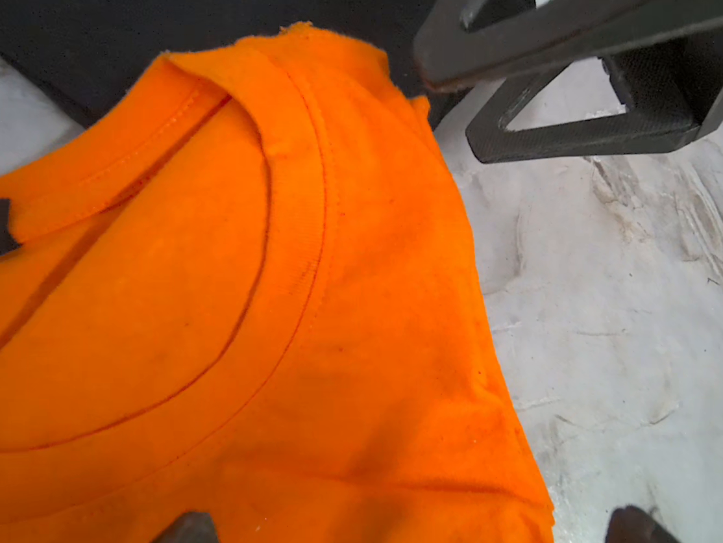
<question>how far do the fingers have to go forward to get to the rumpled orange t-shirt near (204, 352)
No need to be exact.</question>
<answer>Around 0.04m to go.</answer>
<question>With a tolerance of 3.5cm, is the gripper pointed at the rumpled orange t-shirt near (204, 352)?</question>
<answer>Nope.</answer>
